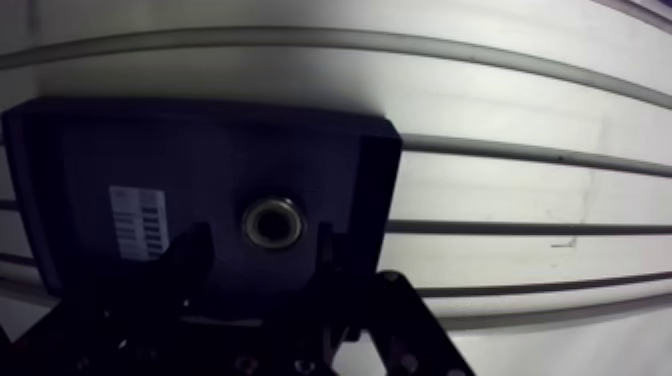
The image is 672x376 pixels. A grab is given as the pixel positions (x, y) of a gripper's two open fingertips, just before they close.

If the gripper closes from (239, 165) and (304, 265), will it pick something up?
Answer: Yes

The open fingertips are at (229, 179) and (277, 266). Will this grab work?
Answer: Yes

